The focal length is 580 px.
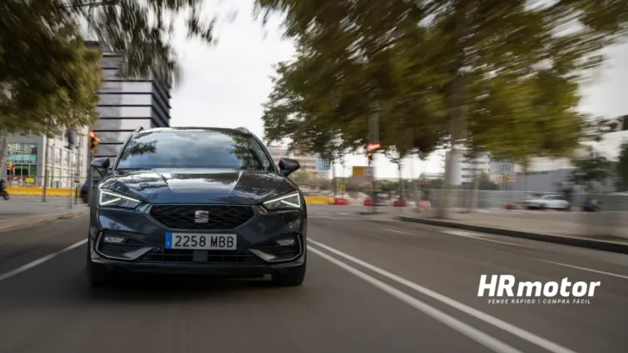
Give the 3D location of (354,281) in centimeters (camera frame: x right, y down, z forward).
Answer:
(43, 113, 628)

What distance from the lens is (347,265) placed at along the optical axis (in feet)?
25.1

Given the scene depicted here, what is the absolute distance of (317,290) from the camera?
18.5 ft

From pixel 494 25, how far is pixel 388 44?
245 centimetres

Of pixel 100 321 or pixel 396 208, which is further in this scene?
pixel 396 208

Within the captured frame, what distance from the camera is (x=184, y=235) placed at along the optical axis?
472cm

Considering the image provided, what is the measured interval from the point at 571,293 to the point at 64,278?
5.38 metres

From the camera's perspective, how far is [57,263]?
7319 millimetres

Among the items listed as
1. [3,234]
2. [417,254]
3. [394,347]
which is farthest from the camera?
[3,234]

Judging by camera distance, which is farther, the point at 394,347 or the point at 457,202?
the point at 457,202

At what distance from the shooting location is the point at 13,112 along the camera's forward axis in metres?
13.5

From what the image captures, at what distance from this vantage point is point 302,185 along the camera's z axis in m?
42.4

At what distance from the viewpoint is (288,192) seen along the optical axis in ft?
17.5

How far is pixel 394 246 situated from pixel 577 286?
15.3 feet

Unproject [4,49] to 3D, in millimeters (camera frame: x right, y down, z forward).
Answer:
(-4796, -1965, 8981)

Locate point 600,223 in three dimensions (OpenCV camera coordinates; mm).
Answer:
(6903, 1135, 14109)

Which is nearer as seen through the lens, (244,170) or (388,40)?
(244,170)

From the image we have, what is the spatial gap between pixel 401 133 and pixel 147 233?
21.7m

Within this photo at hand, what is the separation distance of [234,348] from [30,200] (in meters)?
31.1

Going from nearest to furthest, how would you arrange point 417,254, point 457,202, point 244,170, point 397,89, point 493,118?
1. point 244,170
2. point 417,254
3. point 397,89
4. point 493,118
5. point 457,202

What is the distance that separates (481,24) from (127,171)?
8.39m

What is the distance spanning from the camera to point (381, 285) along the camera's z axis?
6110 mm

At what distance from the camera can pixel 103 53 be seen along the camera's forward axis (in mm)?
9713
